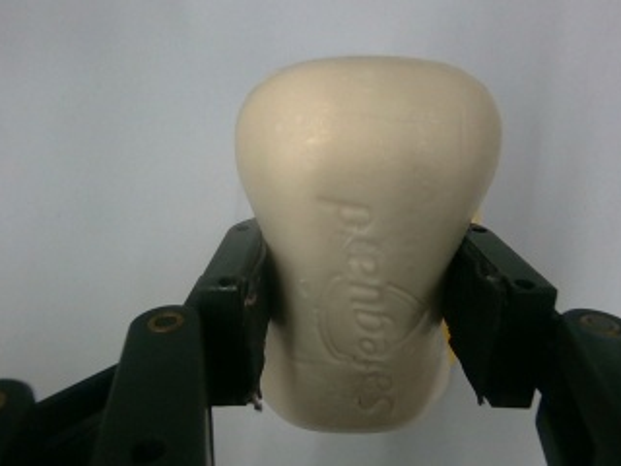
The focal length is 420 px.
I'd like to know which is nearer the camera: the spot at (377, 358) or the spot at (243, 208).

the spot at (377, 358)

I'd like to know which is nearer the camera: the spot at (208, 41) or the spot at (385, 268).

the spot at (385, 268)

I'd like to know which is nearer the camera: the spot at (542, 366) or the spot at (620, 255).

the spot at (542, 366)

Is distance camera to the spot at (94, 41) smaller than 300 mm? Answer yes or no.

yes

